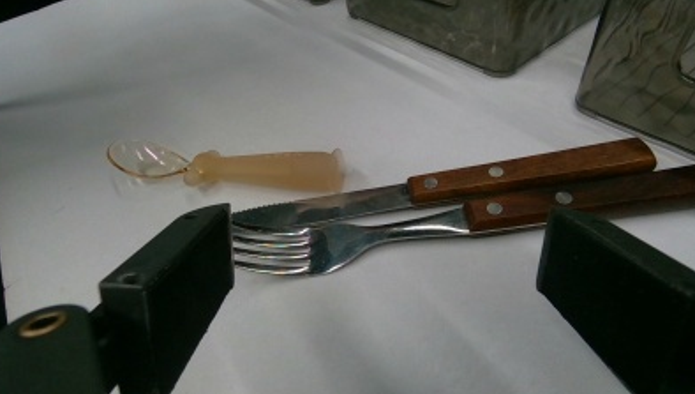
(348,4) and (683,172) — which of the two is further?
(348,4)

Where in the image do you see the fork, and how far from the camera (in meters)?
(344,242), 0.158 meters

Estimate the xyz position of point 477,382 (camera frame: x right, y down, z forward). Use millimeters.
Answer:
(40, 57, 119)

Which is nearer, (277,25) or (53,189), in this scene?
(53,189)

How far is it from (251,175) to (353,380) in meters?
0.107

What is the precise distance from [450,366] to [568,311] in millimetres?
53

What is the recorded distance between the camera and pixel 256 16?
333mm

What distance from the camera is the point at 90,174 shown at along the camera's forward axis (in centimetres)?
22.4

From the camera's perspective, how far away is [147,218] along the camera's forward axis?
19.1cm

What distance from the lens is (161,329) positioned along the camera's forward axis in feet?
0.212

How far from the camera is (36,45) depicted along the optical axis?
0.378 m

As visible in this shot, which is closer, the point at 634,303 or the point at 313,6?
the point at 634,303

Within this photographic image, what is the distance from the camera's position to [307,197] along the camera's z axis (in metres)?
0.181

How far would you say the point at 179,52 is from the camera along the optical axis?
31.3 cm

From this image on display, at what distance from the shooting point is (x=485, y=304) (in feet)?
0.440

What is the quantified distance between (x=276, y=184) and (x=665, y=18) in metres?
0.171

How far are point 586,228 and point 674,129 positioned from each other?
0.128 m

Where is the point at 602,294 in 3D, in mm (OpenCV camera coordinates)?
(48, 18, 72)
